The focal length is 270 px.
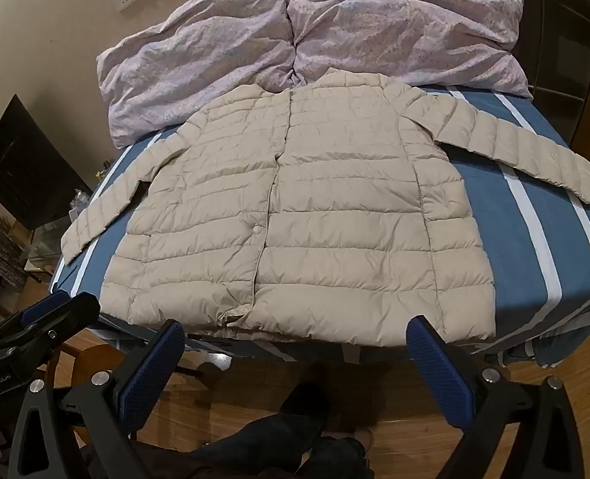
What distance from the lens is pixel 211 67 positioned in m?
0.549

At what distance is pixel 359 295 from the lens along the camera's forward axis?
24.4 cm

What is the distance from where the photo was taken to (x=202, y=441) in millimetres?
853

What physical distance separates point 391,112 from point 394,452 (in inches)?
40.95

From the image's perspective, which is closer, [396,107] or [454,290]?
[454,290]

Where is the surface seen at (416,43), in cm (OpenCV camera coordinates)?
(26.1, -42.3, 41.2)

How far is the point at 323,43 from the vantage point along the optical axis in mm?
486

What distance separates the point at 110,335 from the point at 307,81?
2.749 ft

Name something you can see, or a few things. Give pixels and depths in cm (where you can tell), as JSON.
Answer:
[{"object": "bed", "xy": [530, 231]}, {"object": "beige quilted jacket", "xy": [297, 218], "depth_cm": 30.9}, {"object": "crumpled lilac duvet", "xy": [305, 36], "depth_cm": 50.2}, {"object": "wooden floor", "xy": [405, 400], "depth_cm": 78.1}]

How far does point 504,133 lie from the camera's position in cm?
33.3

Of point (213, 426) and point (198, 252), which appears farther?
point (213, 426)

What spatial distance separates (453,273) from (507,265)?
3.59 inches

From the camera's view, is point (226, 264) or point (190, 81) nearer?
point (226, 264)

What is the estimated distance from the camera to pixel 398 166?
316mm

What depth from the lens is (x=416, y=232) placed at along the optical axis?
27.4cm

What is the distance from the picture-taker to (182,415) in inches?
36.77

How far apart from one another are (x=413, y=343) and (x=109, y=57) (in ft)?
3.208

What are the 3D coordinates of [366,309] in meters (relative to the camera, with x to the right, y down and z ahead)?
(0.067, 0.065, 0.234)
